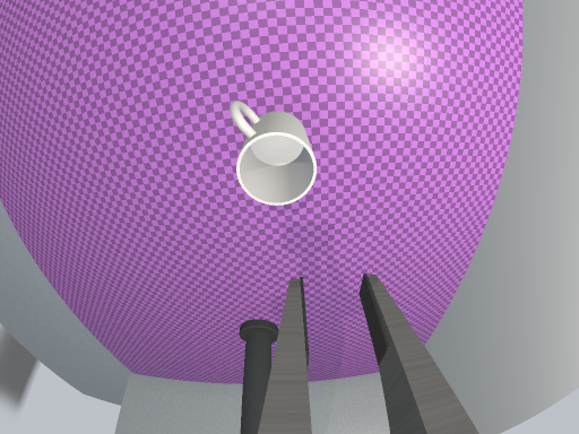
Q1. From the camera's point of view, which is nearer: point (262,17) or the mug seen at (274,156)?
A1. point (262,17)

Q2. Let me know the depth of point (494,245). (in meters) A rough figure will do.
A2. Looks like 0.51 meters.

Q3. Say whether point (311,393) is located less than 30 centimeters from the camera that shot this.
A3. nope

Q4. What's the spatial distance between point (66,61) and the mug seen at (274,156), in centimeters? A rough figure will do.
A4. They're about 35 centimeters apart.

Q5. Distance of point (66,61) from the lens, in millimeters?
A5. Estimated at 237 millimeters.

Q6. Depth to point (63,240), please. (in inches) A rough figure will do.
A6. Looks like 16 inches.

